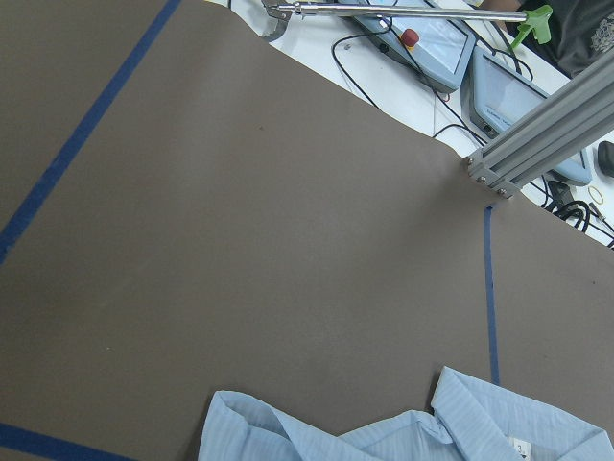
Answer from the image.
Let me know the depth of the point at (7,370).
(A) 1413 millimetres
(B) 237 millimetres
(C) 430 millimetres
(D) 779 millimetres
B
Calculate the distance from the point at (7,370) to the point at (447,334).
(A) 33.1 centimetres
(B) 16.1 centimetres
A
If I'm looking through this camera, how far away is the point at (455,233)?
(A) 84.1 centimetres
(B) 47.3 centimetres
B
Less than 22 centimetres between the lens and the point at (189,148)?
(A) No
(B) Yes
A
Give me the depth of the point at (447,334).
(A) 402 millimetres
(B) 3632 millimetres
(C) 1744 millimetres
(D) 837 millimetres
A
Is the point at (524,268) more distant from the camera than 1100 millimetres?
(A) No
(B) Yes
A
